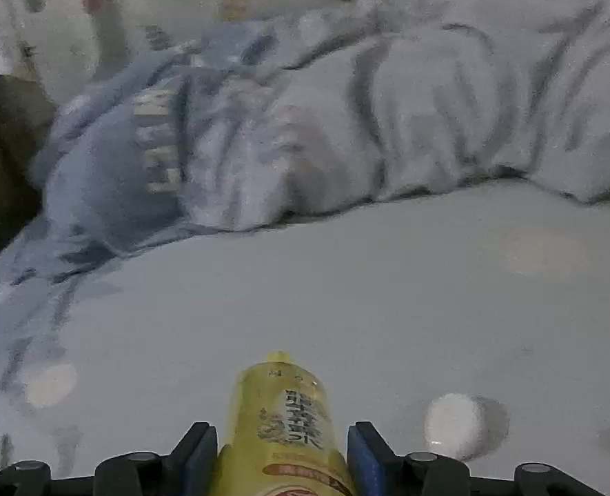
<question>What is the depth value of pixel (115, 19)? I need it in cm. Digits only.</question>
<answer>129.9</answer>
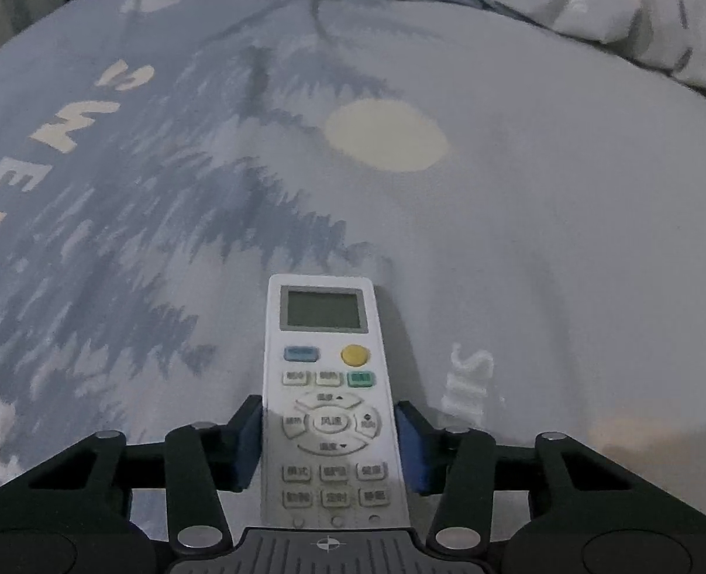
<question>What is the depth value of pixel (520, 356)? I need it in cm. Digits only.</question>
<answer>19.2</answer>
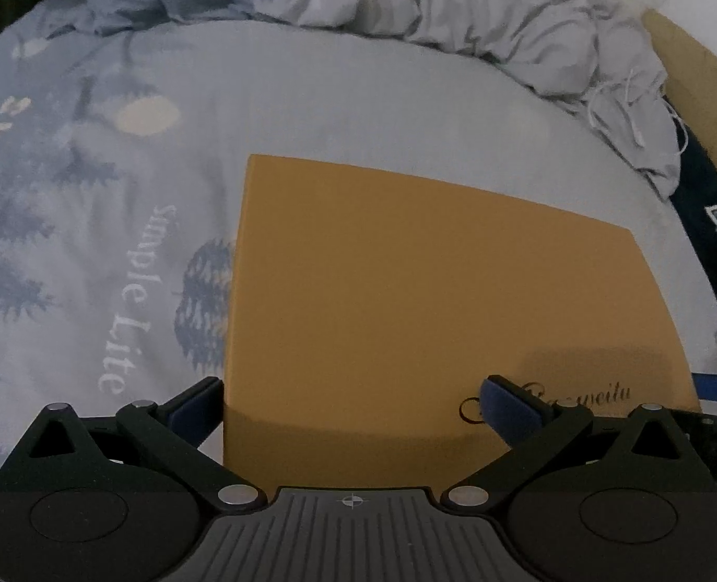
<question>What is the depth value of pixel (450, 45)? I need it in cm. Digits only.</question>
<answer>69.1</answer>
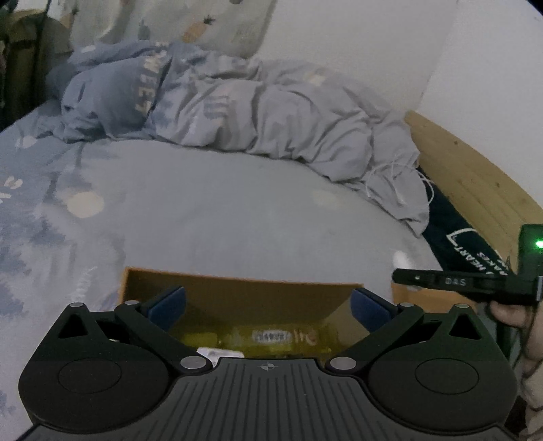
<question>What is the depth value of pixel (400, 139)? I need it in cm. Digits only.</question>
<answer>104.4</answer>
